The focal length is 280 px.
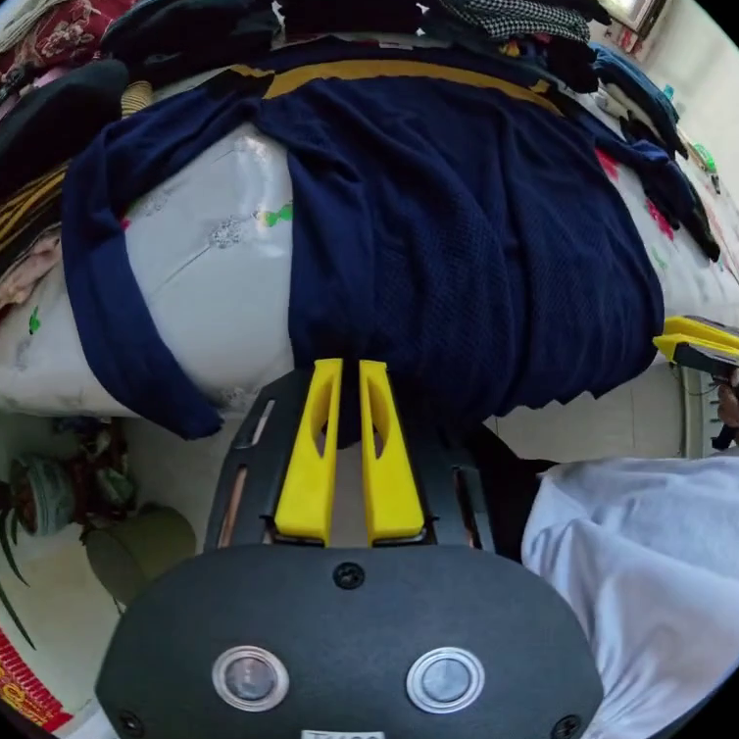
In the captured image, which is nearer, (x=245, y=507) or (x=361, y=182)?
(x=245, y=507)

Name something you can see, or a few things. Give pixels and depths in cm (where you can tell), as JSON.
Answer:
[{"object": "dark blue sweater", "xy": [468, 227]}, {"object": "white quilted bed", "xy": [213, 274], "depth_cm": 17.0}]

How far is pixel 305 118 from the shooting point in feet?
0.664

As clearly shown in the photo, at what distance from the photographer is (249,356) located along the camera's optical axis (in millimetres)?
170

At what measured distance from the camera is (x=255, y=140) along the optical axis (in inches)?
8.13

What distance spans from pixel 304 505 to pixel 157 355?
0.522ft

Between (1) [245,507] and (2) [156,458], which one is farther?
(2) [156,458]

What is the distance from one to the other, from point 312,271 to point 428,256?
3.06 inches

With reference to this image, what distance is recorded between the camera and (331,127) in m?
0.202

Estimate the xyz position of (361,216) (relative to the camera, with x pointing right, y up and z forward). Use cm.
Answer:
(-0.5, 10.9, 17.8)

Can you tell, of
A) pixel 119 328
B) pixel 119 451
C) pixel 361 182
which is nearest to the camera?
pixel 119 328

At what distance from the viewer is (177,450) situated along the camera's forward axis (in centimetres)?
84.6

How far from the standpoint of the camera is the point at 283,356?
0.567 feet

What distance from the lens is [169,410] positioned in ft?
0.548

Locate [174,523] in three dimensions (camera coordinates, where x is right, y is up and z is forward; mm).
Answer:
(-670, -546, 721)

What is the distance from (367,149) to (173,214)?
0.602 ft

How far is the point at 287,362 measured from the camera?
17.4 cm

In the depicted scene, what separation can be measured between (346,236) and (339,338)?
70 mm
